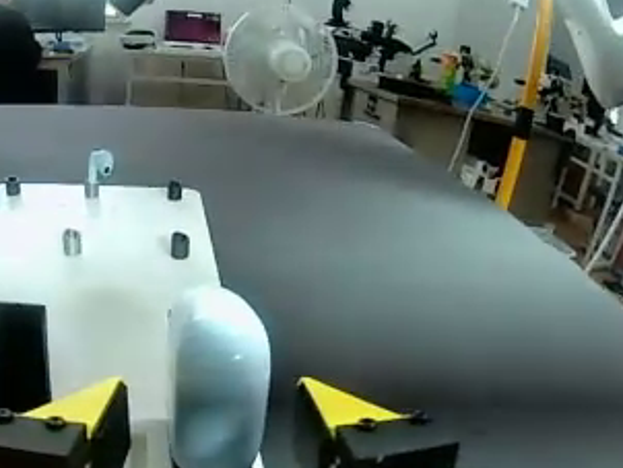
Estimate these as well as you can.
the point at <269, 34> z-depth (cm): 113
the case near <219, 374> distance from viewpoint (cm): 9
est. distance the case near <219, 374> to the point at <147, 83> (cm): 232
farthest of the point at <446, 139> and the point at <469, 79>: point at <469, 79>
shallower of the point at <34, 203> and the point at <147, 83>: point at <34, 203>
dist the point at <269, 34> to the point at <141, 153> (cm): 88
camera-to-point at <141, 153> distance (cm): 40
distance from camera to the point at <7, 126> (cm): 42
